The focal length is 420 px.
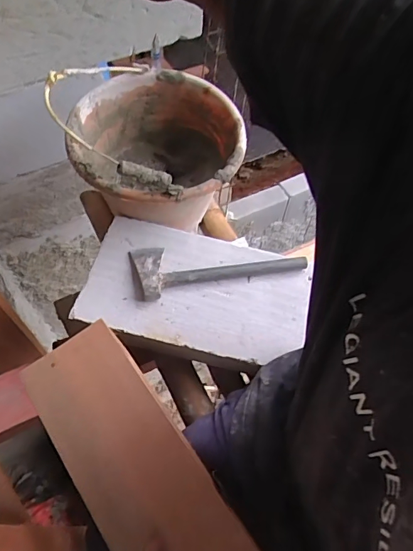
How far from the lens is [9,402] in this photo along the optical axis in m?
0.716

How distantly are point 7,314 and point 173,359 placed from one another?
1.153ft

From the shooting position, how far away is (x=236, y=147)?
67.7cm

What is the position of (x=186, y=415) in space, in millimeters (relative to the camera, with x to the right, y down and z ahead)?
(-31, 222, 676)

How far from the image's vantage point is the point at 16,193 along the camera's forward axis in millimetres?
971

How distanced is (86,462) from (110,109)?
1.874ft

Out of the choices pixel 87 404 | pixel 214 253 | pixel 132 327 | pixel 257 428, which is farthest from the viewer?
pixel 214 253

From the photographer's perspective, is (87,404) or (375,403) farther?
(87,404)

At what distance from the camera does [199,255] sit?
712mm

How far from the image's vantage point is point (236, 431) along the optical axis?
1.848 feet

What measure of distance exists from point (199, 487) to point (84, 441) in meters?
0.129

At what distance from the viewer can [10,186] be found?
94.9 cm

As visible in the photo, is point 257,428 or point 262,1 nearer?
point 262,1

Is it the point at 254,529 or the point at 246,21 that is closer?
the point at 246,21

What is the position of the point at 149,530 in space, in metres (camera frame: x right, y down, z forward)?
(-0.054, 0.240, 0.402)

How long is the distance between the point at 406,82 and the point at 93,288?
541 millimetres

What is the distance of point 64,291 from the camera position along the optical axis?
52.49 inches

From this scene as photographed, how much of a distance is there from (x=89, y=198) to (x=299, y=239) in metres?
1.179

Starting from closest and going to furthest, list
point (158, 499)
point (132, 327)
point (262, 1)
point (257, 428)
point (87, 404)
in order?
point (262, 1) < point (158, 499) < point (87, 404) < point (257, 428) < point (132, 327)

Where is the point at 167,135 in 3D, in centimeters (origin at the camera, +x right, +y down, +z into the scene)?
(-7.5, -26.6, 80.4)

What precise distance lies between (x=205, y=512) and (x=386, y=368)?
0.261 meters

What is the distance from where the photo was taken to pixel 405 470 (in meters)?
0.239

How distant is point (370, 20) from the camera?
8.23 inches
